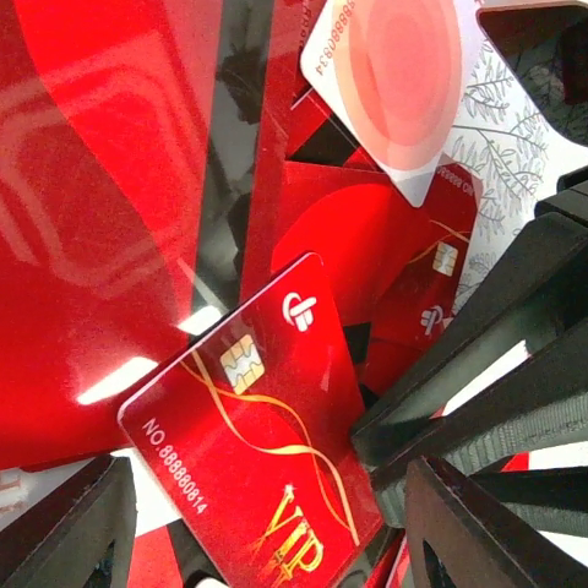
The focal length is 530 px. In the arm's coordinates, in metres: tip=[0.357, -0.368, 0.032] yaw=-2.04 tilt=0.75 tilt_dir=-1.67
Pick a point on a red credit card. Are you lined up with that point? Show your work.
Red credit card: at (235, 422)
Going straight down, the gripper lands at: (215, 449)
Offset right in the image: about 0.004 m
Offset up in the image: about 0.004 m
Image right, in the arm's axes = (cos(yaw), sin(yaw)) = (cos(-2.04), sin(-2.04)) = (-0.452, -0.892)
Image up, in the arm's axes = (-sin(yaw), cos(yaw)) = (0.892, -0.452)
Move = offset right * image right + offset up * image up = 0.004 * (-0.452, -0.892) + 0.004 * (0.892, -0.452) = (0.002, -0.005) m
Goal = tip + move = (0.357, -0.368) + (0.002, -0.005) = (0.359, -0.373) m
Length of the move = sqrt(0.002^2 + (-0.005)^2) = 0.005 m
Lined up (within 0.02 m)? 0.005 < 0.02, so yes
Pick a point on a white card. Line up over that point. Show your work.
White card: at (387, 60)
Going straight down, the gripper lands at: (215, 449)
Offset right in the image: about 0.051 m
Offset up in the image: about 0.082 m
Image right, in the arm's axes = (cos(yaw), sin(yaw)) = (cos(-2.04), sin(-2.04)) = (-0.452, -0.892)
Image up, in the arm's axes = (-sin(yaw), cos(yaw)) = (0.892, -0.452)
Move = offset right * image right + offset up * image up = 0.051 * (-0.452, -0.892) + 0.082 * (0.892, -0.452) = (0.050, -0.083) m
Goal = tip + move = (0.357, -0.368) + (0.050, -0.083) = (0.407, -0.451) m
Length of the move = sqrt(0.050^2 + (-0.083)^2) = 0.097 m
Already lined up (within 0.02 m)? 0.097 >= 0.02, so no
